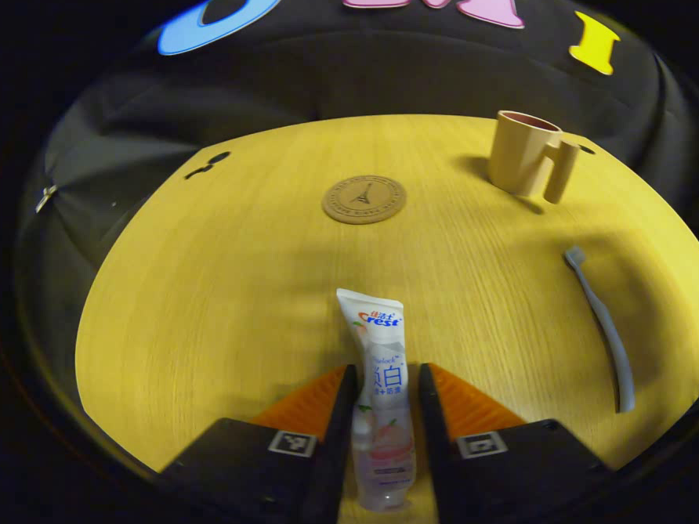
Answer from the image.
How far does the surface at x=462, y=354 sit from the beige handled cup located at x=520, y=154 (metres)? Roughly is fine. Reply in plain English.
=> Straight-line distance, the beige handled cup located at x=520, y=154 to the surface at x=462, y=354: 0.23 m.
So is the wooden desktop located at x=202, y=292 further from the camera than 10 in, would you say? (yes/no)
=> No
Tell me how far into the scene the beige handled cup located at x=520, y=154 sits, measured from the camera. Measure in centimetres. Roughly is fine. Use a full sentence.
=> From the viewpoint of this photo, the beige handled cup located at x=520, y=154 is 20 cm away.
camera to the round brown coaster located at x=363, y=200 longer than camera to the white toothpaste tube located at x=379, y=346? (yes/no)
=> Yes
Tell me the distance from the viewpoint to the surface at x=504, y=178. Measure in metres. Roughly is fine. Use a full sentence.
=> The surface at x=504, y=178 appears at a camera distance of 0.23 m.
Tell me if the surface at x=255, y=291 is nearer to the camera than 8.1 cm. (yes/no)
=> No
